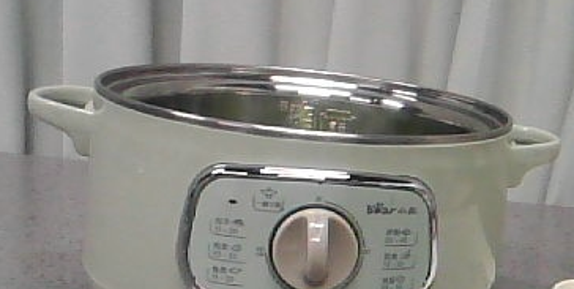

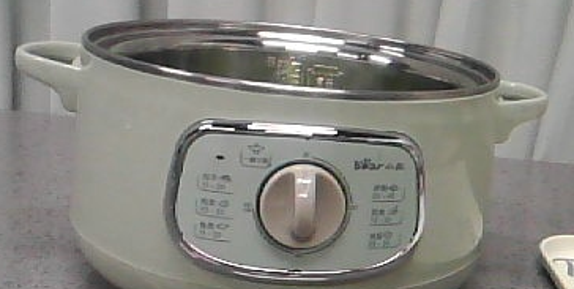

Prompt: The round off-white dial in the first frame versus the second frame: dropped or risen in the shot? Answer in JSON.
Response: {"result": "dropped"}

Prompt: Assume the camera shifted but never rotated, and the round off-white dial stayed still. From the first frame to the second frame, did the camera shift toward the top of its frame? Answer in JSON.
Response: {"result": "no"}

